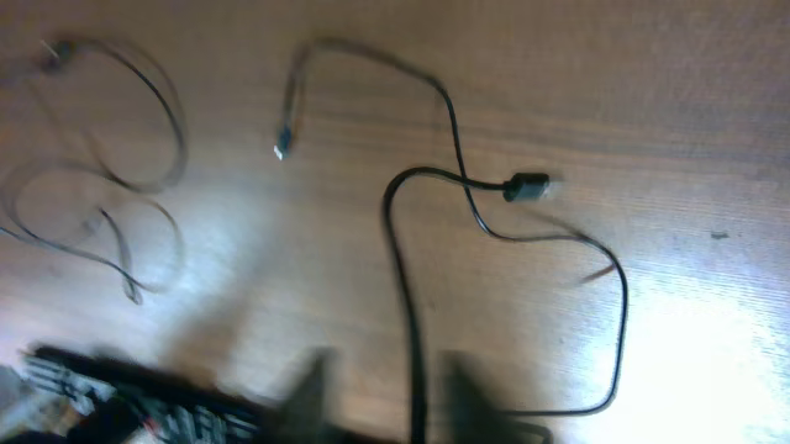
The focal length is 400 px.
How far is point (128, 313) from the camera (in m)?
0.494
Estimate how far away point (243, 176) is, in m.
0.378
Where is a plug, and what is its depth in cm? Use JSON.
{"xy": [527, 189], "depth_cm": 30.2}
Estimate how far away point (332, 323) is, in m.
0.401
